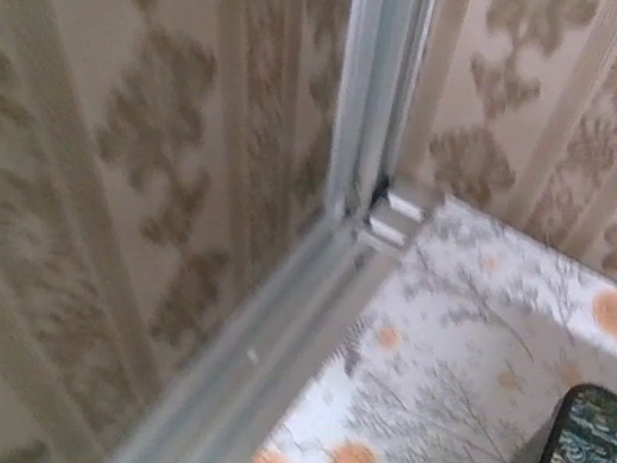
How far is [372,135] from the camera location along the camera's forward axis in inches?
17.18

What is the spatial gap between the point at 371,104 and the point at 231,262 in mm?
141

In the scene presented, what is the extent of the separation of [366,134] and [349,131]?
0.045ft

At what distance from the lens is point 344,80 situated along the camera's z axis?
40.0 centimetres

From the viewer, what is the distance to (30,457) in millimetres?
296

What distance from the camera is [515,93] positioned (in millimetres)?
387

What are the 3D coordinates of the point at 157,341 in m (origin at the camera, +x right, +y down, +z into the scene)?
(-0.084, 0.063, 0.355)

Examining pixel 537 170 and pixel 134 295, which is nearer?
pixel 134 295

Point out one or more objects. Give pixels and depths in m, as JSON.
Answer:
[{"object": "aluminium corner post", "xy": [383, 47], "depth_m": 0.385}]

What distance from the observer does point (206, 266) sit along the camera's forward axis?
1.186 feet

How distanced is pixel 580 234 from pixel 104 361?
0.325 m

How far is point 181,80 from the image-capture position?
0.262 meters

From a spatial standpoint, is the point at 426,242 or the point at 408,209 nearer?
the point at 426,242

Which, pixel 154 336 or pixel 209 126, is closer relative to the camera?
pixel 209 126

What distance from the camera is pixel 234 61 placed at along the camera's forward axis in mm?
290

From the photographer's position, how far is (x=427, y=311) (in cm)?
39.0

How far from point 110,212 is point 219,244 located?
0.105m

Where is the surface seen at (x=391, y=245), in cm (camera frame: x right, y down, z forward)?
(5.9, 1.0, 43.1)
